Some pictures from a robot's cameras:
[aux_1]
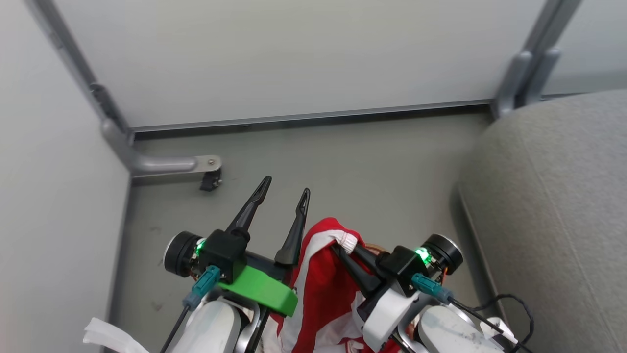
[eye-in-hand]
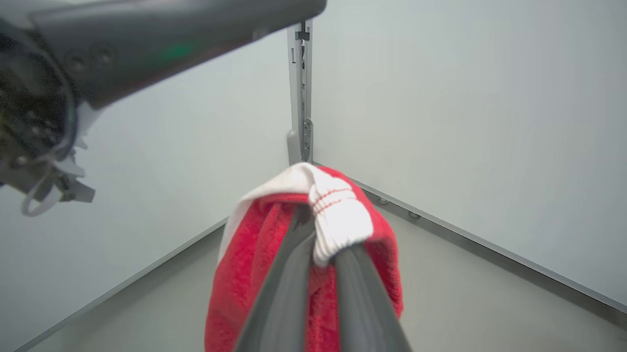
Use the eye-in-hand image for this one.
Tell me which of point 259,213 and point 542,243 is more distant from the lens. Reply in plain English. Point 542,243 is further.
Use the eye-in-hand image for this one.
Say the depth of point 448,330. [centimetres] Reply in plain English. 49.3 centimetres from the camera.
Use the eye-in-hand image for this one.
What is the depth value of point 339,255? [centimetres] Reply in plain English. I'd say 7.0 centimetres.
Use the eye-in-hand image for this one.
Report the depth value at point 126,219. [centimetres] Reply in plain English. Maybe 45.4 centimetres.
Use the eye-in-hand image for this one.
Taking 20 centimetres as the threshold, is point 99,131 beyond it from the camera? yes
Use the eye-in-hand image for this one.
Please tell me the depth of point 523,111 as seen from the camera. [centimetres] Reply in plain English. Around 43.6 centimetres.
